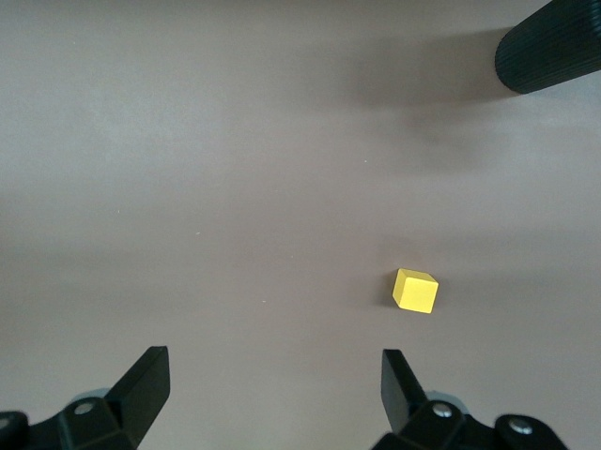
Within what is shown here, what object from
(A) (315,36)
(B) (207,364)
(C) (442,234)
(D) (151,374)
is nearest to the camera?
(D) (151,374)

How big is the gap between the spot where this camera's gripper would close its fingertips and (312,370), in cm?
48.1

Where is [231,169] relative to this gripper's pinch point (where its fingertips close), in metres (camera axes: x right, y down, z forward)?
(-0.098, -0.147, 0.392)

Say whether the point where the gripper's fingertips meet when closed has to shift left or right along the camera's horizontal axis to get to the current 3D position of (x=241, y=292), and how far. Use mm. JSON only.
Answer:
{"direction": "left", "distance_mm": 88}

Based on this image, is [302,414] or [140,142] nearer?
[140,142]

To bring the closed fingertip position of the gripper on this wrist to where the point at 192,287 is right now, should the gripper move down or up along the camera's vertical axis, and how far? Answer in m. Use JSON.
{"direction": "down", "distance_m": 0.039}

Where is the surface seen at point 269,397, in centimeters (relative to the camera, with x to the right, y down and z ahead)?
(-5.8, 29.2, 61.9)

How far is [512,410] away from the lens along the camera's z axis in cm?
61.0

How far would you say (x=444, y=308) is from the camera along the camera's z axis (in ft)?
1.917

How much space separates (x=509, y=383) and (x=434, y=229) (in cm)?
29.9

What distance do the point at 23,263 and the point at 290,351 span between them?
46.1cm

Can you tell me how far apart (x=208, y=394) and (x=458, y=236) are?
1.611ft

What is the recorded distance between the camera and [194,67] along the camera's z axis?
0.531 metres

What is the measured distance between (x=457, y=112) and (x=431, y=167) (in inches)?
3.41

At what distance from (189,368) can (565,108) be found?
0.718 meters

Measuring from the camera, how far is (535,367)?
59.6 centimetres

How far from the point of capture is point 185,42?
20.70 inches

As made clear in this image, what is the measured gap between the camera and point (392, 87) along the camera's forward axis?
52.9 centimetres

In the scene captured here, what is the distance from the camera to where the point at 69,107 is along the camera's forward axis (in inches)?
21.49

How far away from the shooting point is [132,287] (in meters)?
0.592

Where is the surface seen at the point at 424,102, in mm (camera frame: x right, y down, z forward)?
(179, -182, 531)

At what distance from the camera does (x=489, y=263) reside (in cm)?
57.0

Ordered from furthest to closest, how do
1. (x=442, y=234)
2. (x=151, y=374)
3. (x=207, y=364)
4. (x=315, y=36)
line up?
(x=207, y=364), (x=442, y=234), (x=315, y=36), (x=151, y=374)

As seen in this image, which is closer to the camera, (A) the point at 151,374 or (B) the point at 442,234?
(A) the point at 151,374

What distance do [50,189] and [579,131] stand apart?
0.814 m

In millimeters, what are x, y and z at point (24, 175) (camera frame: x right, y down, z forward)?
(-437, -80, 565)

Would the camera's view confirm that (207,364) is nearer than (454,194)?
No
